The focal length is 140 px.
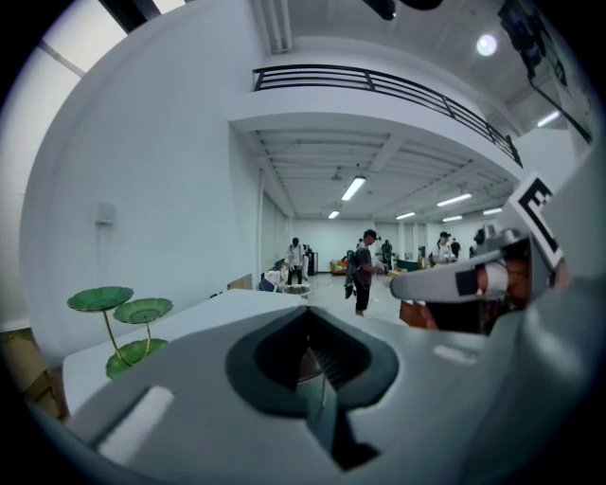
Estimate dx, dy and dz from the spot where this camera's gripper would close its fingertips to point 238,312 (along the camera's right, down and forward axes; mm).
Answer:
(-378, 371, 592)

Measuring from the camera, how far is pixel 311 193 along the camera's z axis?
405.9 cm

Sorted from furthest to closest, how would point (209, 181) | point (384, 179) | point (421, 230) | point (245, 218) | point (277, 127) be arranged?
point (421, 230), point (384, 179), point (245, 218), point (277, 127), point (209, 181)

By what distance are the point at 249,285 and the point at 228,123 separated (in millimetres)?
1950

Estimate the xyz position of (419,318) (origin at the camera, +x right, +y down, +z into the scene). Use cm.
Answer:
(129.8, 92.4, 120.7)

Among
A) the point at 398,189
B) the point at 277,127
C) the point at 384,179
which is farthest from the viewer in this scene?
the point at 398,189

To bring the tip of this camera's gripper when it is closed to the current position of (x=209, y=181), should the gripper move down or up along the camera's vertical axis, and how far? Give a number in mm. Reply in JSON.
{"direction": "up", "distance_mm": 520}

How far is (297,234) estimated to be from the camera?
5123mm

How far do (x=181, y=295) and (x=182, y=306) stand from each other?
7.8 cm

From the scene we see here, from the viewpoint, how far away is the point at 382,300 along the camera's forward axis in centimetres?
300.4

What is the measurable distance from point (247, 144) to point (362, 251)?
2.322m

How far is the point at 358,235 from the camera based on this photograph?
16.310 ft

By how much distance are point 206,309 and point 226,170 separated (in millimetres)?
1264

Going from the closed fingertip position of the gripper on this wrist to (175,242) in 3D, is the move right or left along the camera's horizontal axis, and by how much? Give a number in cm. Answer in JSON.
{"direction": "left", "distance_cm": 81.3}

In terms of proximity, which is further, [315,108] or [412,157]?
[412,157]

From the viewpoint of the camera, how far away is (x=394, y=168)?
236.9 centimetres

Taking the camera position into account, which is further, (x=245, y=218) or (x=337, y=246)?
(x=337, y=246)

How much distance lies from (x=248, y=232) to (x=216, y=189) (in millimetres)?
840

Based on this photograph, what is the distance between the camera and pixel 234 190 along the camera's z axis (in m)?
1.465

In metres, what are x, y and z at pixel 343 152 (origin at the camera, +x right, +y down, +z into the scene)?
(0.634, -1.364, 2.085)

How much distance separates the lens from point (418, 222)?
458.0cm

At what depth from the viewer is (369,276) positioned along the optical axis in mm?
2112

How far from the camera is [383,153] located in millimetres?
1879

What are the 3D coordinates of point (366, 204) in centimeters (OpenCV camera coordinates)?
(212.4, -110.4, 454.3)

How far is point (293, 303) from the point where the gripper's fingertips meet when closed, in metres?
0.836

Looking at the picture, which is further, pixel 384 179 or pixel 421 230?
pixel 421 230

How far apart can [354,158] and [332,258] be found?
349.6 centimetres
